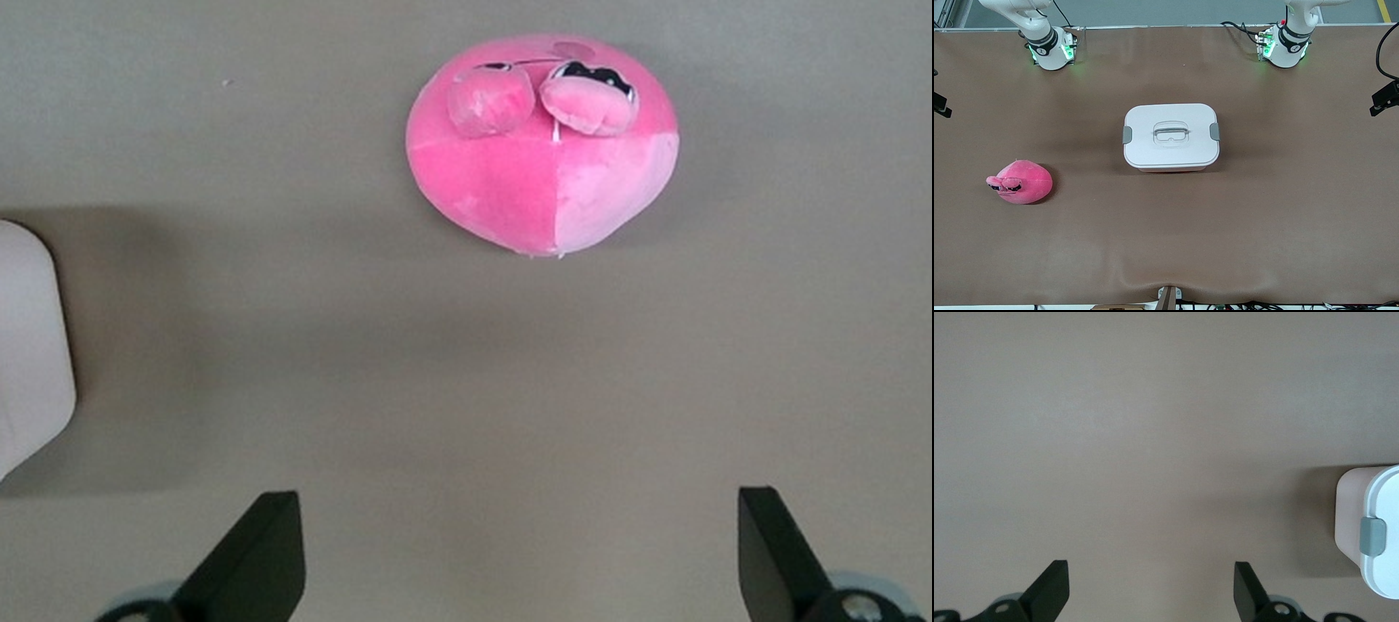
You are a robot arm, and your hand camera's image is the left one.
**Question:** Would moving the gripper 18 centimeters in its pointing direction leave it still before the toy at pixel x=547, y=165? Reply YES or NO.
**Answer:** YES

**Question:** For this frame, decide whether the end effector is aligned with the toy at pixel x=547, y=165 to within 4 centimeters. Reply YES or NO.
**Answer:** NO

